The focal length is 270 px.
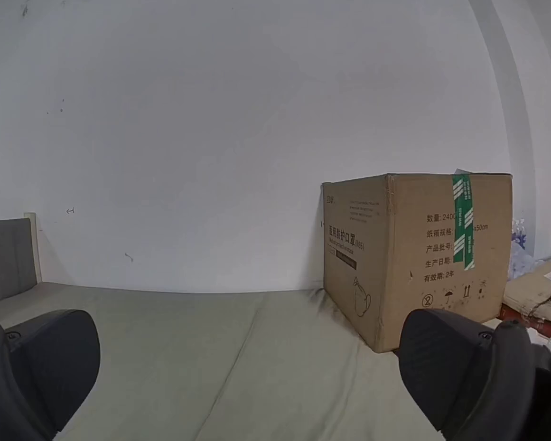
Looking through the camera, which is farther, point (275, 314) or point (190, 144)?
point (190, 144)

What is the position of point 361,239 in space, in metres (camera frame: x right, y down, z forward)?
(0.271, 0.065, 0.828)

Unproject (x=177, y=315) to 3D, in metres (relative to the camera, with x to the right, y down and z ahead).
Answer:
(-0.357, 0.368, 0.936)

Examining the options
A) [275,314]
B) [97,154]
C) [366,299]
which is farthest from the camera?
[97,154]

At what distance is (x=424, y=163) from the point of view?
1.29 m

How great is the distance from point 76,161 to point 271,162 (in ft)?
3.25

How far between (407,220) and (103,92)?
143.0 centimetres

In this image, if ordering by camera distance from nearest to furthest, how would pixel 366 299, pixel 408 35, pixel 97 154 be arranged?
pixel 366 299
pixel 97 154
pixel 408 35

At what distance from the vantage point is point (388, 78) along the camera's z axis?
122.9cm

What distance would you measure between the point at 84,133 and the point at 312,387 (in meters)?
1.42

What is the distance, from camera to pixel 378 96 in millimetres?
1233

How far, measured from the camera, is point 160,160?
44.94 inches

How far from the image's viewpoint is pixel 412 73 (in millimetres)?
1241

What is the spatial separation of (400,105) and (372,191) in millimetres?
831

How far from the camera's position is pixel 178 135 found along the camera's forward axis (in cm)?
114.2

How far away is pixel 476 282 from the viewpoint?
694 millimetres

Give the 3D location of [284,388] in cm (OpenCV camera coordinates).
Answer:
(2.9, 39.0, 55.6)

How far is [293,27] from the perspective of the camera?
1.15m

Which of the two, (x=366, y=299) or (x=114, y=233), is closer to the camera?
(x=366, y=299)

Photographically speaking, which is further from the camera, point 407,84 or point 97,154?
point 407,84

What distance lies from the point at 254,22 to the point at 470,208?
1.28 m

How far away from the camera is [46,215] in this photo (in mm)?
1078

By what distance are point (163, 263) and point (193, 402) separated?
80.3cm
